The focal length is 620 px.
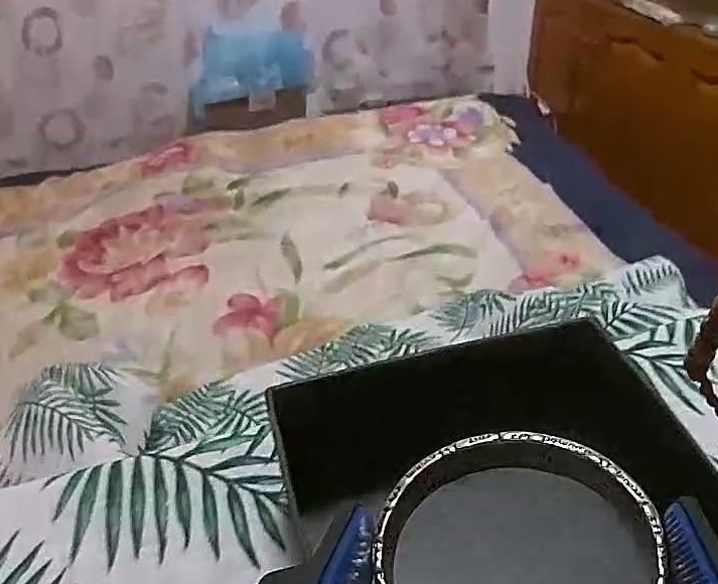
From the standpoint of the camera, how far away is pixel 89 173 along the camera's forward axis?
1.22m

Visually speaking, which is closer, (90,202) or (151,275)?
(151,275)

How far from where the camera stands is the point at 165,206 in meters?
1.08

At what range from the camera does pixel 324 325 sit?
0.77m

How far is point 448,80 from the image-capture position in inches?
79.25

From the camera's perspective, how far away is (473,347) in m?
0.22

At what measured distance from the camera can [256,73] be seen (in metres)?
1.79

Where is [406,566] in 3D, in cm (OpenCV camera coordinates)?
(0.8, 5.8, 12.3)

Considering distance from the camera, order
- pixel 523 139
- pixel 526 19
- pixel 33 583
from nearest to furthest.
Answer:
pixel 33 583
pixel 523 139
pixel 526 19

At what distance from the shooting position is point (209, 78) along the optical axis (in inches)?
70.93

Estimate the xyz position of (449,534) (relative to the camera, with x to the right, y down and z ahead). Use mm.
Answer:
(18, 52, 126)

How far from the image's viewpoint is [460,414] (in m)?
0.23

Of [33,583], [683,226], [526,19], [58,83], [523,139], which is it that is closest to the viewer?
[33,583]

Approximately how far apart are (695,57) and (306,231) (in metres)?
1.09

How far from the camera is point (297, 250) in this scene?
0.94 m

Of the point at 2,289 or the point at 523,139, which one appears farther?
the point at 523,139

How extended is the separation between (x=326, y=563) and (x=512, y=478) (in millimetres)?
54

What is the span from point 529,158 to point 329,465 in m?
1.07

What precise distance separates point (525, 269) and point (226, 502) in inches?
27.49

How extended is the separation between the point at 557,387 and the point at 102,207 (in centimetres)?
106.1

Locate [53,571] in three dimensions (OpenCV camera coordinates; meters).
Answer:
(-0.131, 0.105, 0.212)

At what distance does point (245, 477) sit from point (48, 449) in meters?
0.36

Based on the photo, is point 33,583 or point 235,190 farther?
point 235,190
